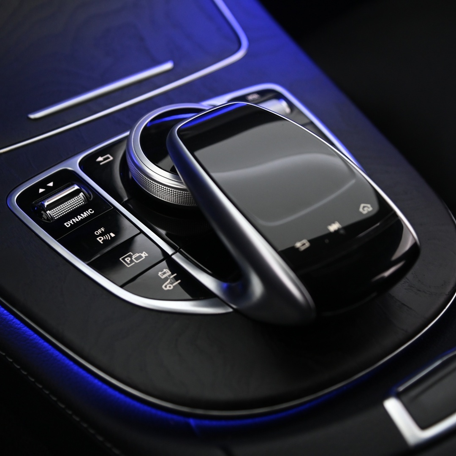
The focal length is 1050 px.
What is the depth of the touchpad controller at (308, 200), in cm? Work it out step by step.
Endpoints: (231, 102), (309, 322)
Real size ≈ 9.3 cm
Size in pixels = √((309 - 231)² + (322 - 102)²) = 233 px
Distance from the camera = focal length × real size / size in pixels = 1050 × 9.3 / 233 = 41.9 cm
